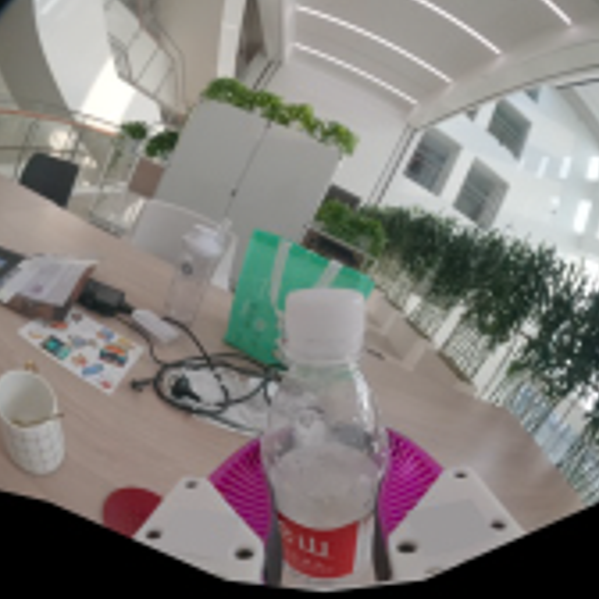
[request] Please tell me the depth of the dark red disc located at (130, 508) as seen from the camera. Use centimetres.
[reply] about 22.5 centimetres
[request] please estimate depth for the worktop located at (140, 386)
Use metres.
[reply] about 0.402 metres
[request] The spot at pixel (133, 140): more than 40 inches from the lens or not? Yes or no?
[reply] yes
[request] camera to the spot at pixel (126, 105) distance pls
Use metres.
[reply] about 3.623 metres
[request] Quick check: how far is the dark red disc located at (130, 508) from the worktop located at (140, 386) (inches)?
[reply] about 8.0 inches
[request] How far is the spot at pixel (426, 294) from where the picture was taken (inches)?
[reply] about 143.3 inches
